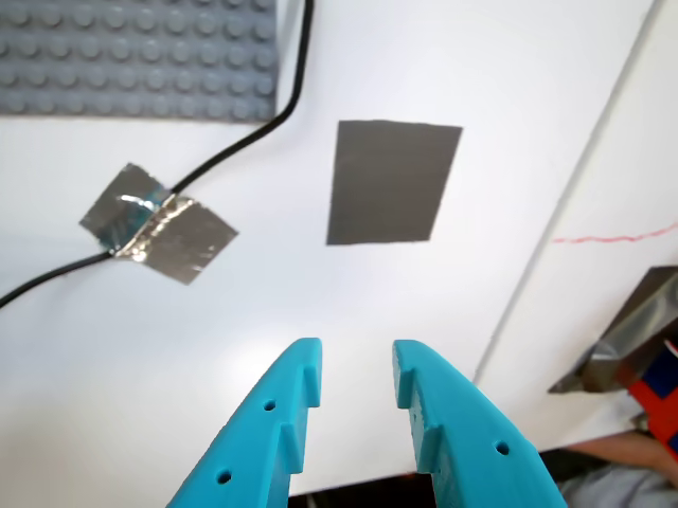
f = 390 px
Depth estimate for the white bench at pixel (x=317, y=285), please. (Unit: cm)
17.6

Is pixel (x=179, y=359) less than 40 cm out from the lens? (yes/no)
yes

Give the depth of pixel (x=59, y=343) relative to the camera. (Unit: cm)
16.8

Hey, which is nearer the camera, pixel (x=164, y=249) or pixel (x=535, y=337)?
pixel (x=164, y=249)

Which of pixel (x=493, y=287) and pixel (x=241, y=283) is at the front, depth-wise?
pixel (x=241, y=283)

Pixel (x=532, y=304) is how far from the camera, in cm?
21.9

